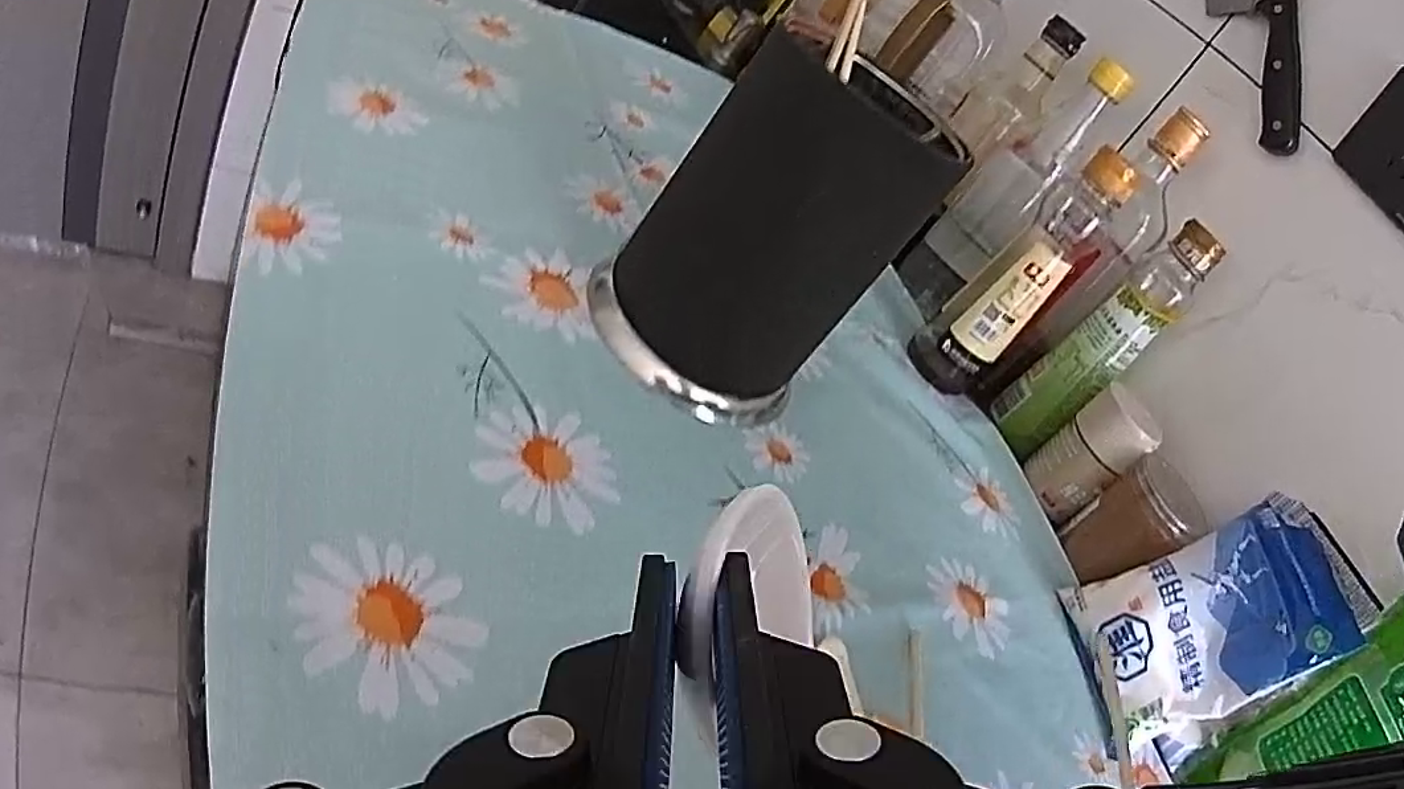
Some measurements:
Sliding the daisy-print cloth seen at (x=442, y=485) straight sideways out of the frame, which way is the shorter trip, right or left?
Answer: Left
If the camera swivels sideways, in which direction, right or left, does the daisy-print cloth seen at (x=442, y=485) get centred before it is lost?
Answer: Left
